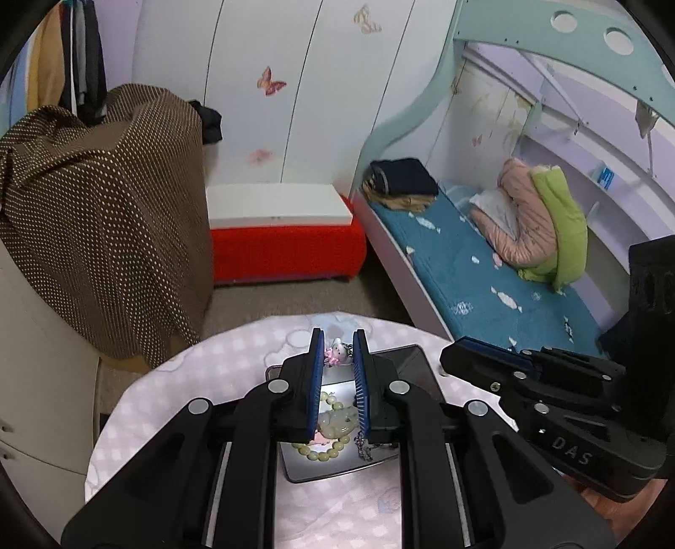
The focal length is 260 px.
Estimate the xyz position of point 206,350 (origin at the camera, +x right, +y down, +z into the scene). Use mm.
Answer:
(-143, 86, 247)

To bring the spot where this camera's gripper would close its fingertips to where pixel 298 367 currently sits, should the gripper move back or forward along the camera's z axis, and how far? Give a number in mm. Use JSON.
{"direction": "back", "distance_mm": 36}

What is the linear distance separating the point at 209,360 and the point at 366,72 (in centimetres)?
121.9

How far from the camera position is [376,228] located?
114.5 centimetres

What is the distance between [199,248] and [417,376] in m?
0.772

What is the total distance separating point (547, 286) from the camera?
1.037 meters

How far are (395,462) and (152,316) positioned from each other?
574 mm

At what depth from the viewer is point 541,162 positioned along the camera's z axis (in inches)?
47.52

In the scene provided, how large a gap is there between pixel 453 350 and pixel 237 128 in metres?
1.170

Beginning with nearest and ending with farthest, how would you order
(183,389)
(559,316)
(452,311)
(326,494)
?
(326,494)
(183,389)
(452,311)
(559,316)

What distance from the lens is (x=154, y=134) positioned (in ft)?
1.292

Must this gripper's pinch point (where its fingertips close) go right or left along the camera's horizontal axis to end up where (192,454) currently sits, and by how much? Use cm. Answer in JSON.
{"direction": "left", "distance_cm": 3.9}

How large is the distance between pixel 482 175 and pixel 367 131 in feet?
3.039

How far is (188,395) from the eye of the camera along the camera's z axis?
0.676ft

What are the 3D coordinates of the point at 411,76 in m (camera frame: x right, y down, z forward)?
(0.353, -0.938, 0.950)

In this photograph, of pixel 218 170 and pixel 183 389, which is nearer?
pixel 183 389

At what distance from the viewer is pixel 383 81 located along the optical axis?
953 millimetres

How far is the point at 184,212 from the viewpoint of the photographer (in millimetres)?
613

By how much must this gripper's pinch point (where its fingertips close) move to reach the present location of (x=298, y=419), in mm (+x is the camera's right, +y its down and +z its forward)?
(-12, 10, -61)

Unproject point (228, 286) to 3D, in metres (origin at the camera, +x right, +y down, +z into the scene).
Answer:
(-0.521, 0.070, 1.154)

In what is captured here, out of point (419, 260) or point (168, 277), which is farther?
point (419, 260)

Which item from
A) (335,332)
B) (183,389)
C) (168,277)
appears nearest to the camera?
(183,389)

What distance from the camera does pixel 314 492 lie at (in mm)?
170

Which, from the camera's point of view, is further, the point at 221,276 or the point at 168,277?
the point at 221,276

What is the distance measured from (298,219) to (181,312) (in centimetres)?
63.1

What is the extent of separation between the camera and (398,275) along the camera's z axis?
99.8 cm

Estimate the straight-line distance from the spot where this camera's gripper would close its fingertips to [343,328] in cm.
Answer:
18.4
